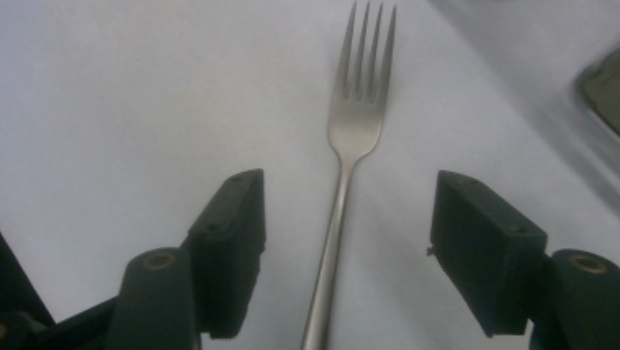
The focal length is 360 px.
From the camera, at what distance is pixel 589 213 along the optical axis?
0.146m

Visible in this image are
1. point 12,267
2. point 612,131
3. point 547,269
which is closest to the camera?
point 547,269

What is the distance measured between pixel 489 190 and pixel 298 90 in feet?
0.337

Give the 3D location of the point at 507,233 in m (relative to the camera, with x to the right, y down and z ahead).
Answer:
(0.039, 0.011, 0.069)

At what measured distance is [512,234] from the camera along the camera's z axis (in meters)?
0.068

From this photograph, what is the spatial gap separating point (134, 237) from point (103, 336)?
0.113 meters

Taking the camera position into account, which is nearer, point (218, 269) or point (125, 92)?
point (218, 269)

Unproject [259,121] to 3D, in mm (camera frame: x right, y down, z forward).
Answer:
(-23, -25, 166)

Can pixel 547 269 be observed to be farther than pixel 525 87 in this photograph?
No

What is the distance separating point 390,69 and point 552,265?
116mm

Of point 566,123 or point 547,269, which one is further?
point 566,123

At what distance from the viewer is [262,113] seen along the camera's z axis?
166 mm

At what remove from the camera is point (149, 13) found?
0.179 meters

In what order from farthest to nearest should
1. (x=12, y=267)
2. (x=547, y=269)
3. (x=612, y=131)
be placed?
(x=12, y=267) > (x=612, y=131) > (x=547, y=269)

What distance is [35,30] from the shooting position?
0.607 feet

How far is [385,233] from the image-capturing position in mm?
154

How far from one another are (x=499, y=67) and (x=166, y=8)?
0.163 metres

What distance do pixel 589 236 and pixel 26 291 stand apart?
0.826 feet

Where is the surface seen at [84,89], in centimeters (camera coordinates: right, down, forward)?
(-11.2, -4.3, 17.8)

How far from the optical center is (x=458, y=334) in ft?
0.480

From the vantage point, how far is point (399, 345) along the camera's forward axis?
0.487 feet

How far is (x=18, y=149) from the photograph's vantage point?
0.178 m

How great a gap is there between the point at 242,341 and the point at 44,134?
139mm
